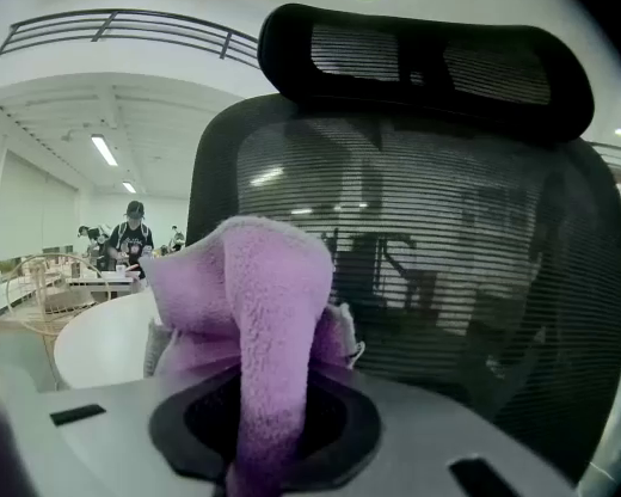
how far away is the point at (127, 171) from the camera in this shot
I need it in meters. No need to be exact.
Approximately 2.64 meters
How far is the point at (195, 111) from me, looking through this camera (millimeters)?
Approximately 1667 millimeters
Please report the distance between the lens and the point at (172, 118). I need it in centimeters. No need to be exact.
Approximately 167 centimeters
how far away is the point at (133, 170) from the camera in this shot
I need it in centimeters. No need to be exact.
Approximately 267 centimeters
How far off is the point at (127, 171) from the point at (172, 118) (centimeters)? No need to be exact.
Approximately 247 centimeters
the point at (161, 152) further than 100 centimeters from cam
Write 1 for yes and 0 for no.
1
